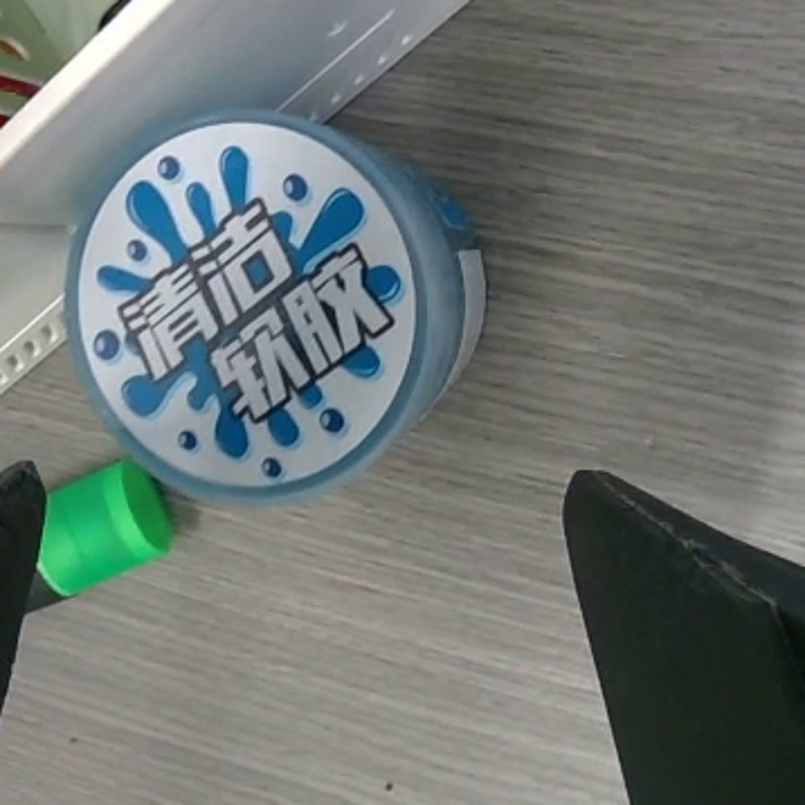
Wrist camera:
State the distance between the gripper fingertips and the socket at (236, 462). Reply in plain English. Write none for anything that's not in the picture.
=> none
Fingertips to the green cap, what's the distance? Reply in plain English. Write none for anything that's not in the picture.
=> 8.8 centimetres from the fingertips.
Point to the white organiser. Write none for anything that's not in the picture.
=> (39, 158)
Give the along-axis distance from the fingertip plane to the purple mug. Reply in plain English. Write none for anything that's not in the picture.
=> none
